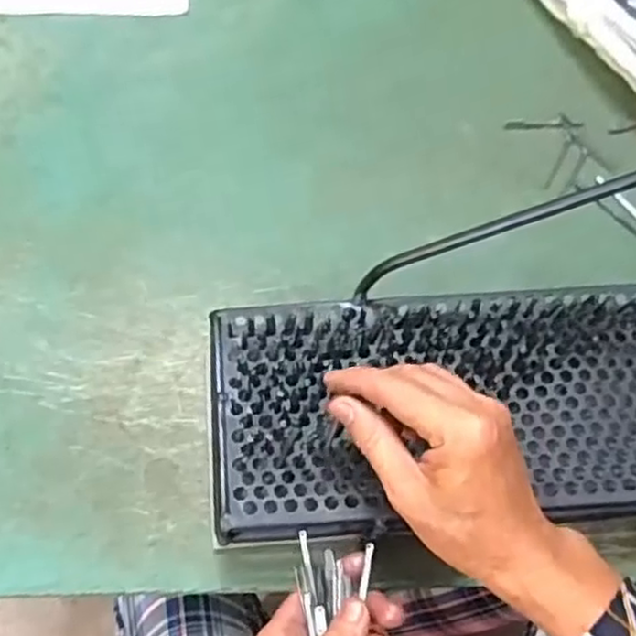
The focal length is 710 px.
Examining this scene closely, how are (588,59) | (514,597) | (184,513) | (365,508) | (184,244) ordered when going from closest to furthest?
(514,597)
(365,508)
(184,513)
(184,244)
(588,59)

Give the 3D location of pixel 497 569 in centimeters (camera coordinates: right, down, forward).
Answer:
(8.3, 11.7, 32.3)

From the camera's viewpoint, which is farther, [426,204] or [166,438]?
[426,204]

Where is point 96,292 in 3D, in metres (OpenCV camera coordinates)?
(-0.170, -0.018, 0.540)

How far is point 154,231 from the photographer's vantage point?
56.9 cm

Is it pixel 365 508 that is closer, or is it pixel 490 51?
pixel 365 508

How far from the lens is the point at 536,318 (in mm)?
459

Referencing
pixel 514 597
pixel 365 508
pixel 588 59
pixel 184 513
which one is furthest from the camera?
pixel 588 59

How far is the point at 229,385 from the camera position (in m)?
0.430

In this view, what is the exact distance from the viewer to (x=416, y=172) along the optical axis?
606mm

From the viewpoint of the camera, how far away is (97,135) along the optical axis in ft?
2.002

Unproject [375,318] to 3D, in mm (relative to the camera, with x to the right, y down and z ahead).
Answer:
(36, 2, 462)

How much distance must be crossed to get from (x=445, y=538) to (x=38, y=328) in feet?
1.125

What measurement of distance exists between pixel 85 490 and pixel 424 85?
437mm

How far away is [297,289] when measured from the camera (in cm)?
55.0

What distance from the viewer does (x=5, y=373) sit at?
50.1 centimetres

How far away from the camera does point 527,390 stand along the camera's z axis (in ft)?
1.461

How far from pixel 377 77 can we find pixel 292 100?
7.6 cm

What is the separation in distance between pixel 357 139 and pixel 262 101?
89 mm

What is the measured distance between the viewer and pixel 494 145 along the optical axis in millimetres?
625

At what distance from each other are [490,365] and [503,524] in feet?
0.474

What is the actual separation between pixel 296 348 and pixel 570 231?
27.7 cm

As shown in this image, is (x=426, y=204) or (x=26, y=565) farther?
(x=426, y=204)
